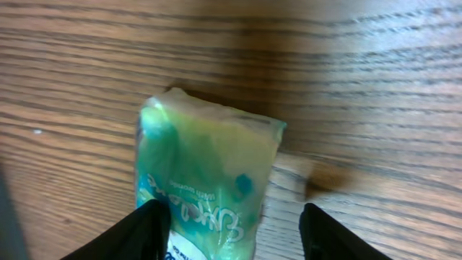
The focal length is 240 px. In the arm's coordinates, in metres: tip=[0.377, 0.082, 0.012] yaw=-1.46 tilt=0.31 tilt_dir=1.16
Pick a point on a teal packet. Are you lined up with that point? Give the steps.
Teal packet: at (207, 144)
Where the gripper would land: (229, 213)
Offset right in the image ≈ -0.006 m
Offset up in the image ≈ 0.032 m
Image right, in the arm's axes = (cos(yaw), sin(yaw)) = (cos(-1.46), sin(-1.46)) = (0.111, -0.994)
Image up, in the arm's axes = (-sin(yaw), cos(yaw)) = (0.994, 0.111)
Move = offset right × image right + offset up × image up = -0.006 × (0.111, -0.994) + 0.032 × (0.994, 0.111) = (0.031, 0.010) m
Goal = tip + move = (0.377, 0.082) + (0.031, 0.010) = (0.408, 0.092) m
Length of the move = √(0.031² + 0.010²) = 0.033 m
Lined up (within 0.02 m)? 0.033 ≥ 0.02, so no
